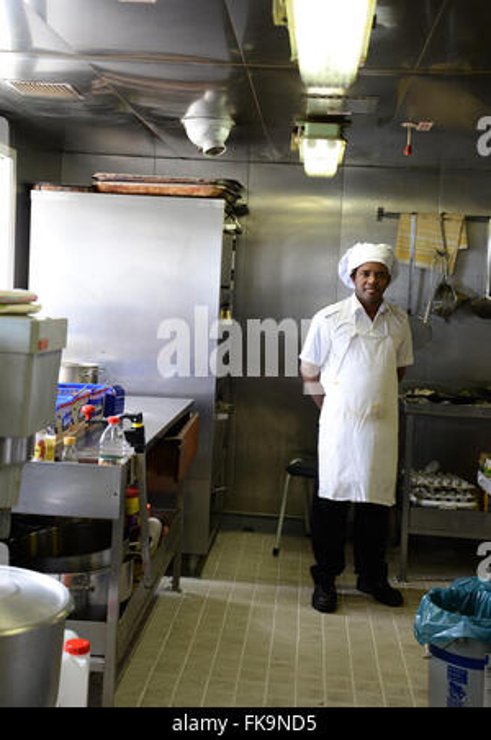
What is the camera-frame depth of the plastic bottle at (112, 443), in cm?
247.7
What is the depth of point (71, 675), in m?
1.383
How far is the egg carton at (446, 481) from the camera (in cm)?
399.0
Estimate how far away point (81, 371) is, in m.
3.282
